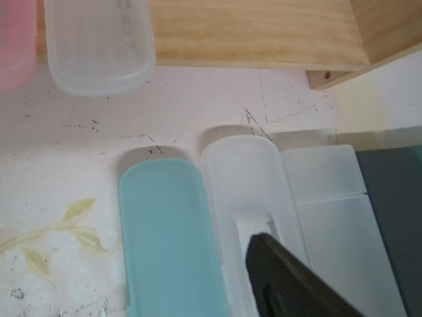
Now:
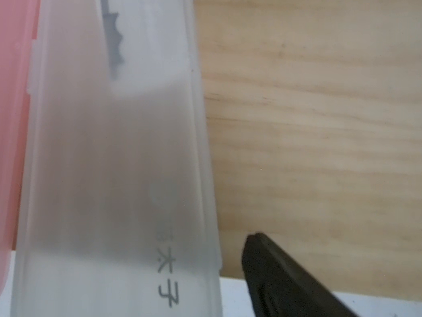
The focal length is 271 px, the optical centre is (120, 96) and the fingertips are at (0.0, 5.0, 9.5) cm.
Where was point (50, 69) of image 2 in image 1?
out of view
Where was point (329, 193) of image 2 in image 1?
[204, 18]
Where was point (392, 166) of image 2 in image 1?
[233, 6]
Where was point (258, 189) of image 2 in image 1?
[171, 18]
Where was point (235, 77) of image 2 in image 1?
out of view
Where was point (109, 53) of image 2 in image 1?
out of view
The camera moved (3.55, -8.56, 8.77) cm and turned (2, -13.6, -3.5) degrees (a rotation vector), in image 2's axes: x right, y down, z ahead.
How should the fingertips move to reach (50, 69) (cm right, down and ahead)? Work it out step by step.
In image 1: out of view, so can't triangulate
Estimated depth ≈ 12.2 cm
Right of the camera = (x - centre x) * depth / focal length = (50 - 120) * 12.2 / 271 = -3.2 cm
Down from the camera = (y - centre y) * depth / focal length = (69 - 96) * 12.2 / 271 = -1.2 cm
From the fingertips = (right, down, depth) - fingertips = (-3.2, -1.2, 12.2) - (0.0, 5.0, 9.5) = (-3.2, -6.2, 2.7) cm
If I closed now, would that point be between the fingertips? no
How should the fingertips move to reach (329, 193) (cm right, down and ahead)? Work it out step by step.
In image 1: (204, 18)
Lens distortion: small, but non-square pixels can throw off triangulation
Estimated depth ≈ 11.6 cm
Right of the camera ≈ 9.0 cm
Down from the camera ≈ 3.9 cm
From the fingertips = (right, down, depth) - fingertips = (9.0, 3.9, 11.6) - (0.0, 5.0, 9.5) = (9.0, -1.1, 2.1) cm
If I closed now, would that point be between the fingertips? no
